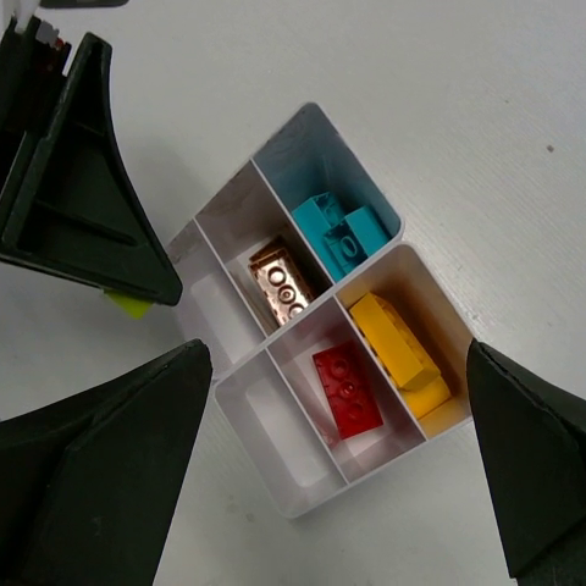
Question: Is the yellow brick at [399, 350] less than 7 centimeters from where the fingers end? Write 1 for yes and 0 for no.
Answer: 0

